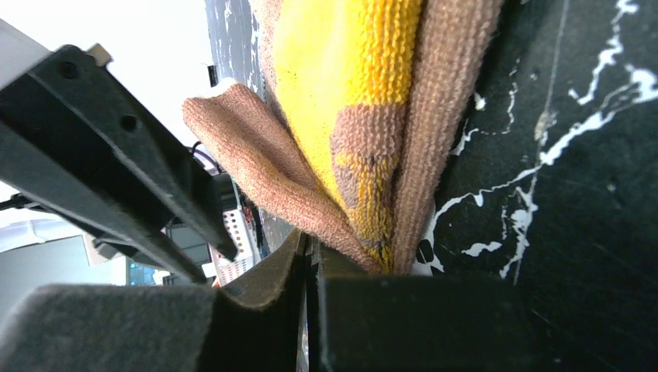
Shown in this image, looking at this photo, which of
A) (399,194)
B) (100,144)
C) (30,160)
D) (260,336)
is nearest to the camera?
(260,336)

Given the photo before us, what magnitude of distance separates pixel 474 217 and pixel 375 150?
28 mm

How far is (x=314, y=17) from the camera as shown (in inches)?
3.98

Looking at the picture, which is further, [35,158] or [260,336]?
[35,158]

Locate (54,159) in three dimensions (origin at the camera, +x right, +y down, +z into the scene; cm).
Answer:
(-12.3, -1.4, 14.9)

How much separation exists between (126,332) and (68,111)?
0.176 meters

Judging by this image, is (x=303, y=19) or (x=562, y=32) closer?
(x=562, y=32)

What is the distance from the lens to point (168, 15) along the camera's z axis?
0.591 m

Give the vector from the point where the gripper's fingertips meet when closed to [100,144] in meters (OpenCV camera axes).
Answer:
(-0.110, -0.040, 0.023)

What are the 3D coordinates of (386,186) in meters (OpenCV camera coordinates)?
(0.015, -0.001, 0.091)

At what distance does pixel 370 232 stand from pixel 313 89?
0.051 meters

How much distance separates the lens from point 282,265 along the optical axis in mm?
92

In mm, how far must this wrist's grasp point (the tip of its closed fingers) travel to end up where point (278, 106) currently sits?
58

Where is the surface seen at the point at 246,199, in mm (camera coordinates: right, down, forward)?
(-130, 16, 527)

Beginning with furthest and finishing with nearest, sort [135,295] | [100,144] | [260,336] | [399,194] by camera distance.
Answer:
1. [100,144]
2. [399,194]
3. [260,336]
4. [135,295]

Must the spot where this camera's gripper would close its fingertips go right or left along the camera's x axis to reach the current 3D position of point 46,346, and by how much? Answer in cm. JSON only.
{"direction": "left", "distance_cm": 1.7}

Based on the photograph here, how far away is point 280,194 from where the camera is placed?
125 millimetres

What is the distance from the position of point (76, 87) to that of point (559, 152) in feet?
0.607

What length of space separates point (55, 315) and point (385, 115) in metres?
0.069

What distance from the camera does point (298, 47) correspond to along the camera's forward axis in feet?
0.372

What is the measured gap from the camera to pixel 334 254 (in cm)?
10.2

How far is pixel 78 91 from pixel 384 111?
0.148m

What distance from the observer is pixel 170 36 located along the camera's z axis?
0.618 metres

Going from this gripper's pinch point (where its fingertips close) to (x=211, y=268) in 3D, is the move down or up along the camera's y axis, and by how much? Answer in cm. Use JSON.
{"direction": "down", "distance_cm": 15.4}

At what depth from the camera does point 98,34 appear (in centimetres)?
57.3

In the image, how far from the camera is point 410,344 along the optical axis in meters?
0.030

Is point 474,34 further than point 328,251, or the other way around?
point 328,251
